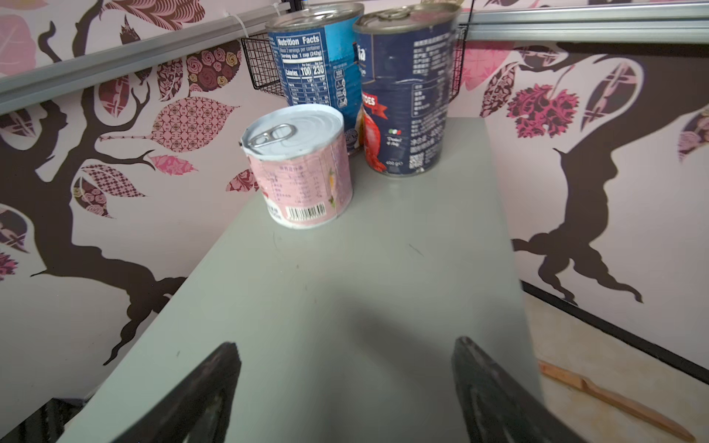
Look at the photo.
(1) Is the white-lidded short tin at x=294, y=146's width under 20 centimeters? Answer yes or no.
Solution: Yes.
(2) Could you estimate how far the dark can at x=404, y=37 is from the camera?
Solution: Its depth is about 16 centimeters.
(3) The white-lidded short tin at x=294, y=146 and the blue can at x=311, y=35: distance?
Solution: Straight line: 9 centimeters.
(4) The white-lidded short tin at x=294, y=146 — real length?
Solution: I'd guess 9 centimeters.
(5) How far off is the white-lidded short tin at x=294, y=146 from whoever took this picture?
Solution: Close to 16 centimeters.
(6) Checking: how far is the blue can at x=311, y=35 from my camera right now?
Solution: The depth is 19 centimeters.
